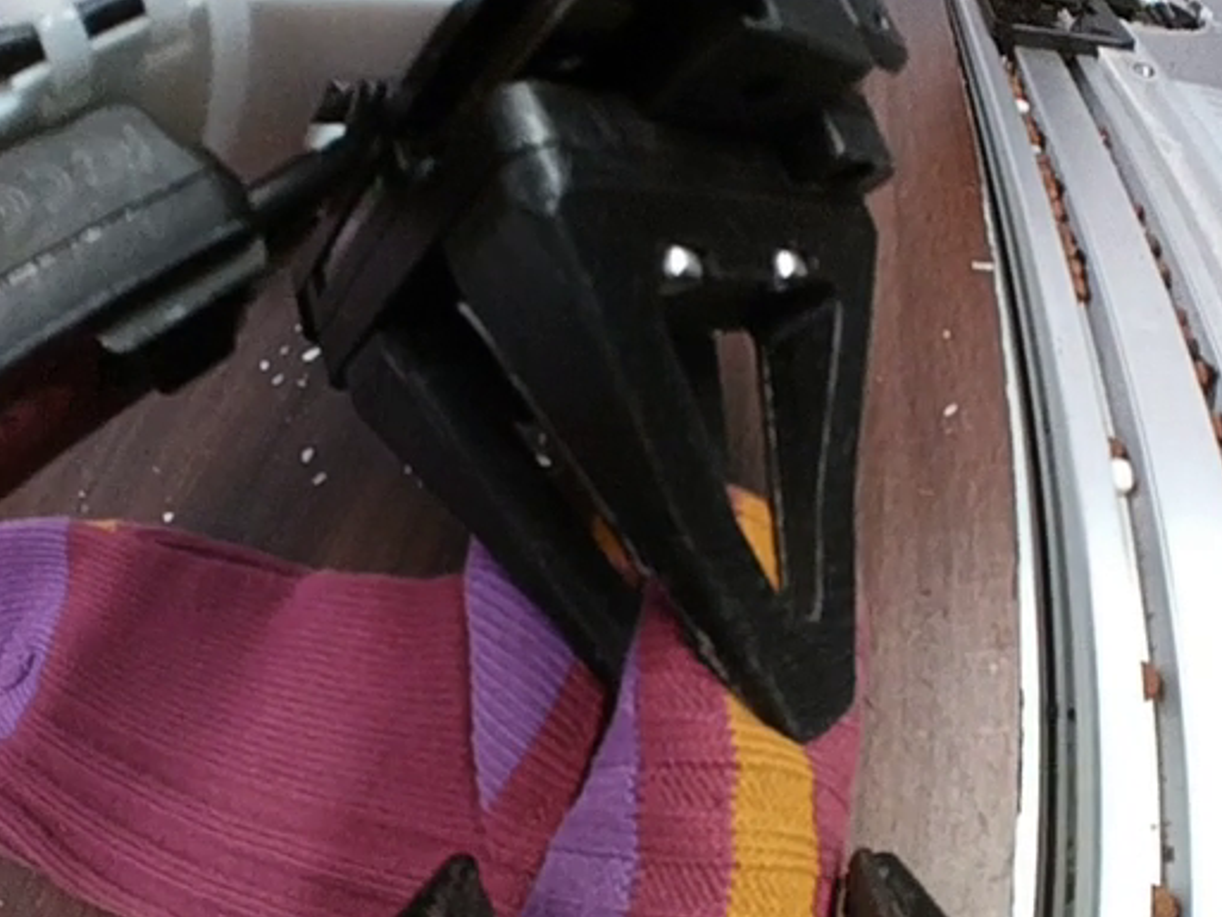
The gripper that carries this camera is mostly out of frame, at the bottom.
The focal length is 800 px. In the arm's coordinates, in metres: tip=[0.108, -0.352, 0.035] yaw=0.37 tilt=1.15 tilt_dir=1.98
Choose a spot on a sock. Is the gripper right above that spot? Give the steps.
Sock: pixel (237, 746)
Spot straight below the gripper: (668, 891)
Offset right in the picture ≈ -0.083 m
Offset up in the picture ≈ 0.025 m
Picture right, in the arm's axes = (cos(yaw), sin(yaw)) = (cos(0.37), sin(0.37)) = (0.932, 0.362)
Picture up, in the arm's axes = (-sin(yaw), cos(yaw)) = (-0.362, 0.932)
Move = offset right × picture right + offset up × picture up = -0.083 × (0.932, 0.362) + 0.025 × (-0.362, 0.932) = (-0.086, -0.007) m
New position = tip + move = (0.108, -0.352) + (-0.086, -0.007) = (0.022, -0.359) m
Distance to move = √((-0.086)² + (-0.007)²) = 0.086 m
Lined up (within 0.02 m)? 0.086 ≥ 0.02, so no
